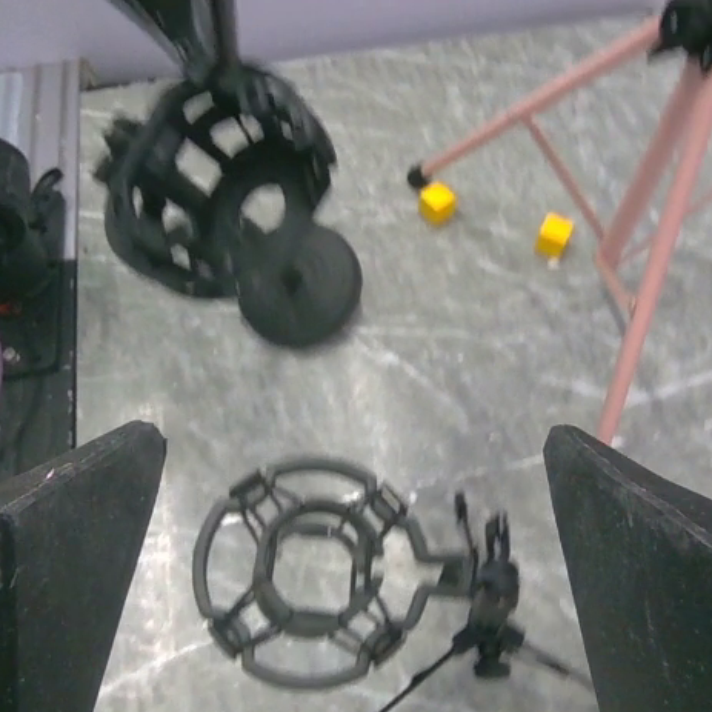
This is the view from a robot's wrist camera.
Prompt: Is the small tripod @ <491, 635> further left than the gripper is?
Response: No.

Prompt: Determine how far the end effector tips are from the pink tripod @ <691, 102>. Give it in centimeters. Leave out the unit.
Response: 38.0

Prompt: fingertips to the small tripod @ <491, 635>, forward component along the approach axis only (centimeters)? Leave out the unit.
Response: 4.1

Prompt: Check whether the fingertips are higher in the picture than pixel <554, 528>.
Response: Yes.

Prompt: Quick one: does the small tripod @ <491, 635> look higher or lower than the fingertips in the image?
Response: Lower.

